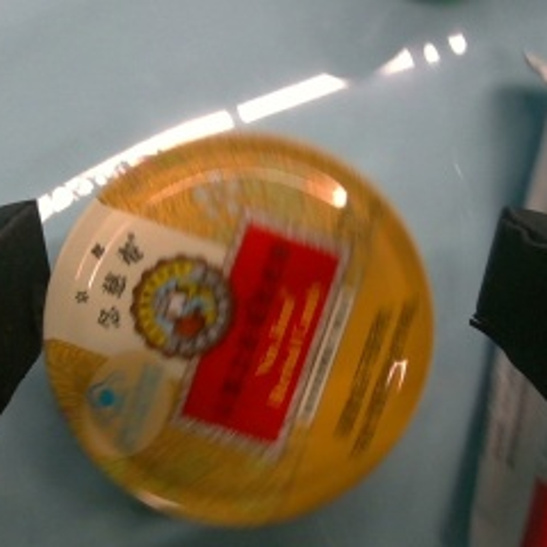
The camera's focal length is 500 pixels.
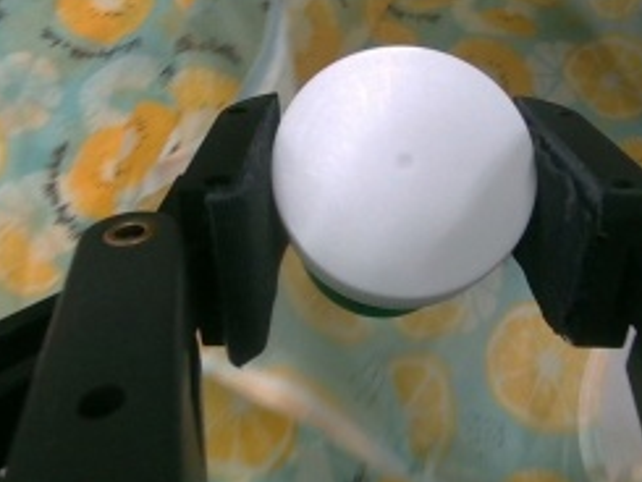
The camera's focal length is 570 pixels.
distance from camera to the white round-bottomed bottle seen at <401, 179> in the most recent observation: 3 inches
